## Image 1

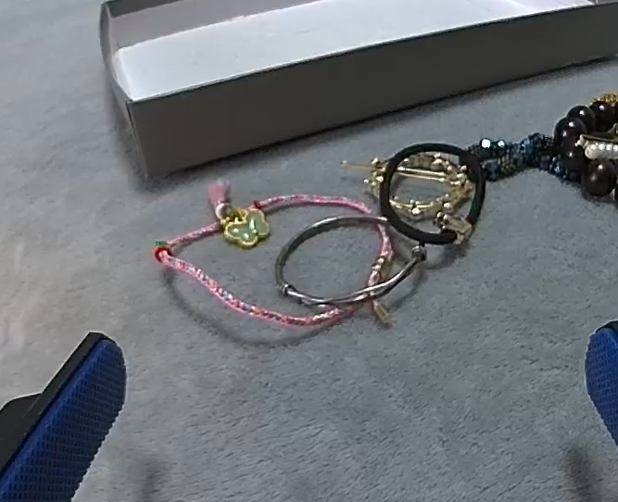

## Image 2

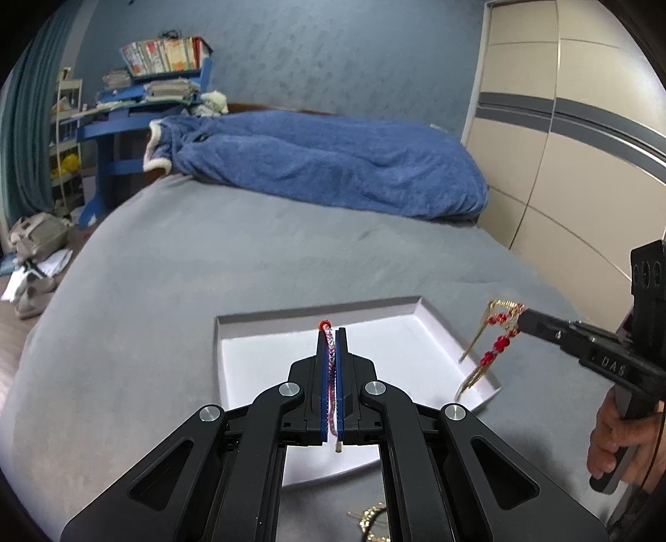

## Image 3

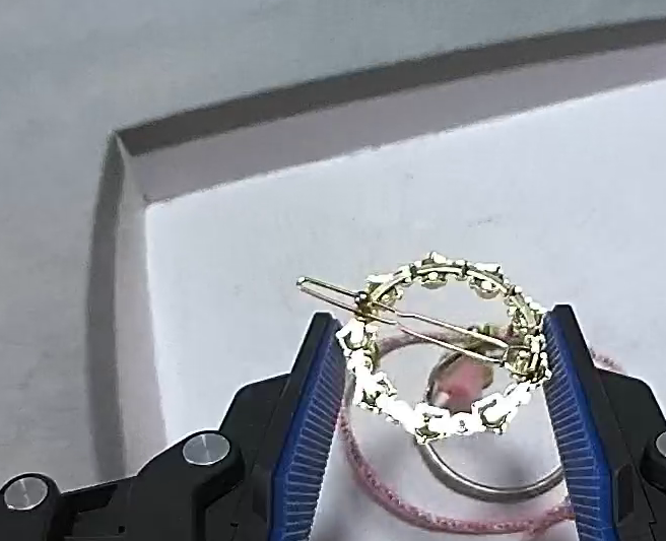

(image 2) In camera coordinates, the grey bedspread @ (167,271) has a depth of 0.353 metres.
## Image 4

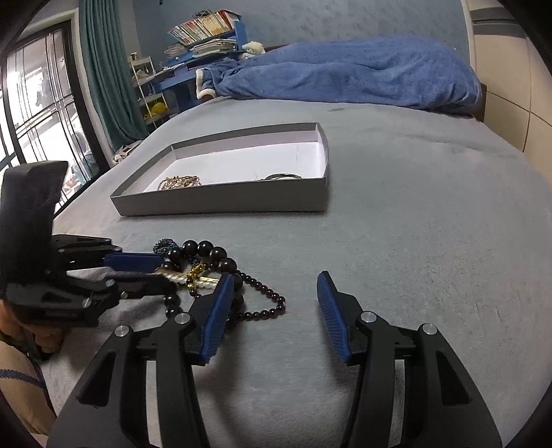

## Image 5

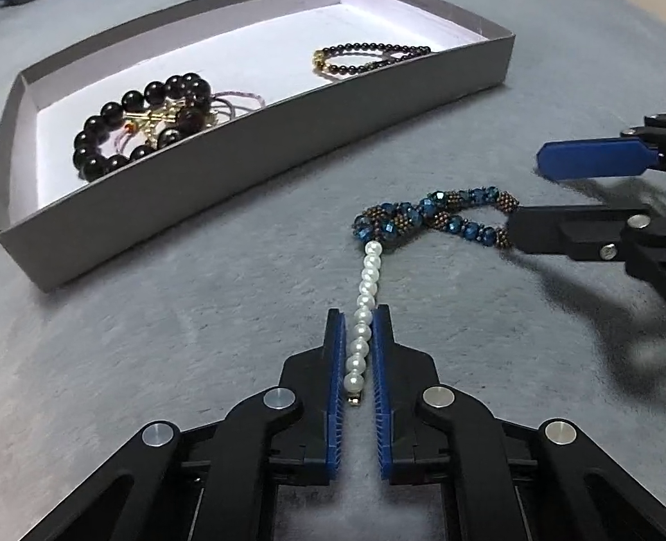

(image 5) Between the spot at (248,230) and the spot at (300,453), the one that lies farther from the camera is the spot at (248,230).
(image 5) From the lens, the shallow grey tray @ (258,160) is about 0.151 metres away.
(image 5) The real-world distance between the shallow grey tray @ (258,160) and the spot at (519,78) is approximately 0.205 metres.
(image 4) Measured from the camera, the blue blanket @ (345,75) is 0.695 metres away.
